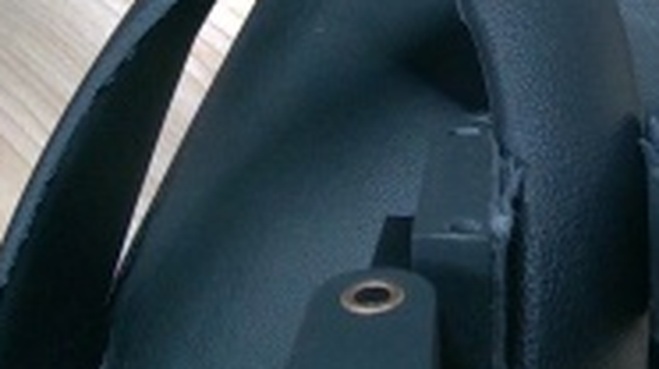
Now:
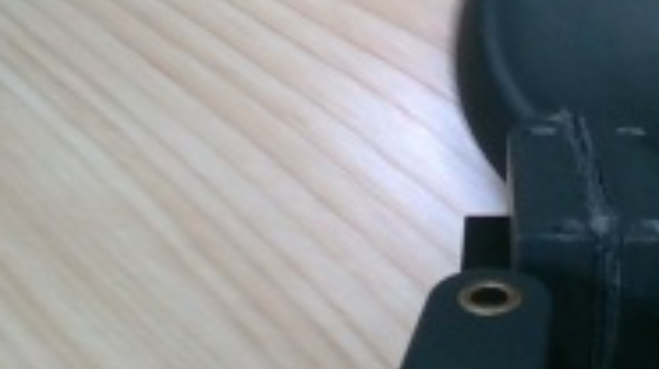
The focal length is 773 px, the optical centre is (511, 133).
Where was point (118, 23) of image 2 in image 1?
out of view
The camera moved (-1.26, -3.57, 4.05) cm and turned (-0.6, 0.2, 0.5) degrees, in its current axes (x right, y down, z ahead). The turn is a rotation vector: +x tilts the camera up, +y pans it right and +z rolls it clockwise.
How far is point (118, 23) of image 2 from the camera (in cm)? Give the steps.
In image 1: out of view, so can't triangulate
Estimated depth ≈ 17.2 cm
